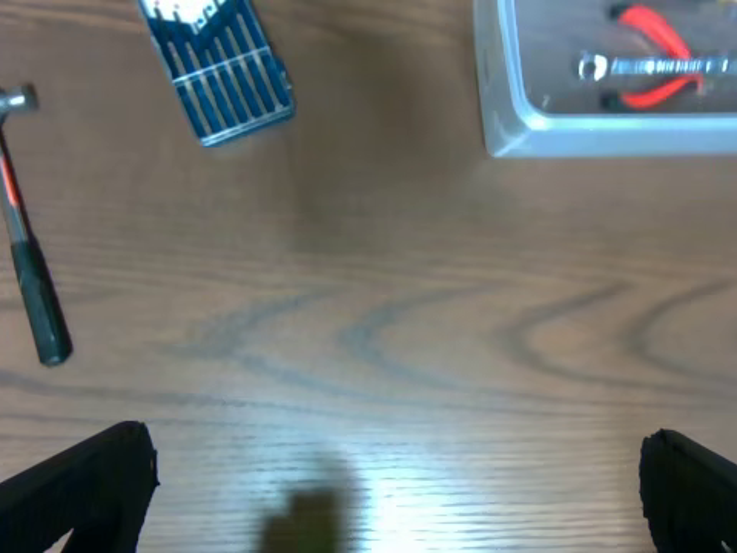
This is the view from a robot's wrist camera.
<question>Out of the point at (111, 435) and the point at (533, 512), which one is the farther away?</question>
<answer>the point at (533, 512)</answer>
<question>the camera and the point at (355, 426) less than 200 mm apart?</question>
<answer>no</answer>
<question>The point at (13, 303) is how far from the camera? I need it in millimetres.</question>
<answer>336 mm</answer>
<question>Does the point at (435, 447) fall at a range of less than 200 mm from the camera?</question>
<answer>no</answer>
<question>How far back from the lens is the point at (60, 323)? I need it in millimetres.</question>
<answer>333 mm</answer>
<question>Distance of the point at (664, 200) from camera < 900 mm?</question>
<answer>yes</answer>
